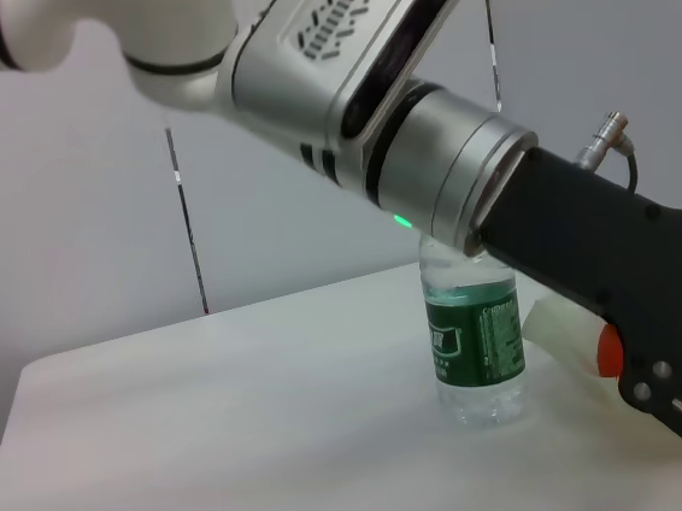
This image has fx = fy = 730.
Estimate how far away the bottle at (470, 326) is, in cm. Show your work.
Actual span ~ 5.7 cm
Edge pixels: (429, 332), (519, 321)
Apparent span = sqrt((519 - 429)**2 + (332 - 321)**2) = 91 px
Depth = focal length * actual span / apparent span = 730 * 5.7 / 91 = 45.7 cm
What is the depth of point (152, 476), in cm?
46.8
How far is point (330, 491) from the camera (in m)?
0.42
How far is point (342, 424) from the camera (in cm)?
49.8
